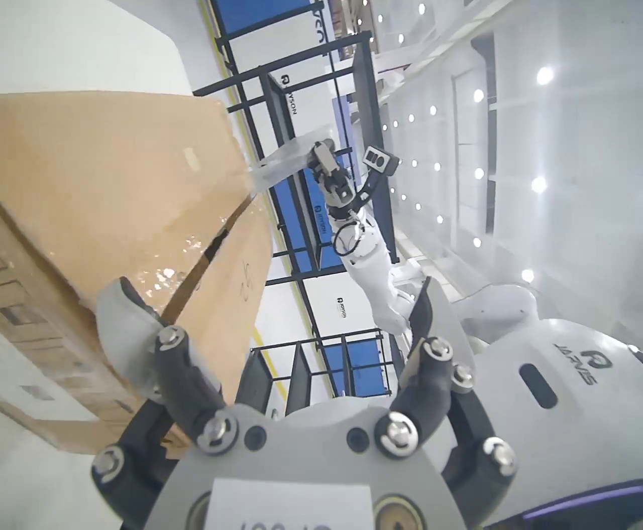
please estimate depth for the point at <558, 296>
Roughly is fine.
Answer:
366 cm
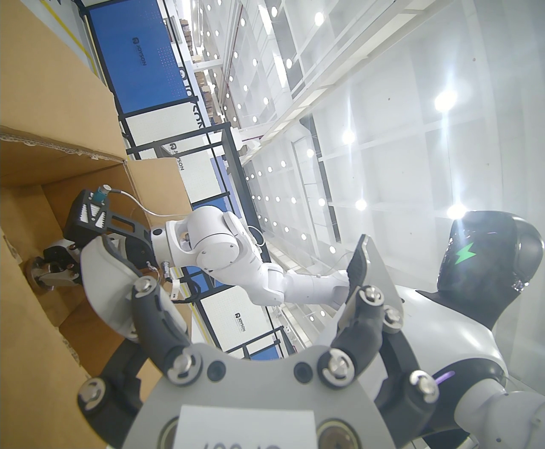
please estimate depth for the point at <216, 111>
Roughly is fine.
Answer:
763 cm
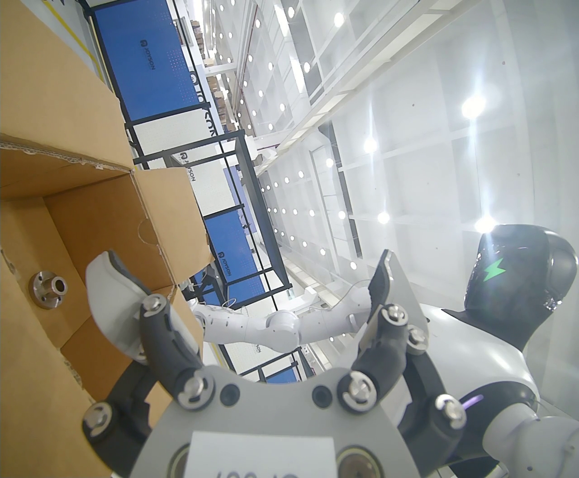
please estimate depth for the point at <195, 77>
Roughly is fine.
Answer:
260 cm
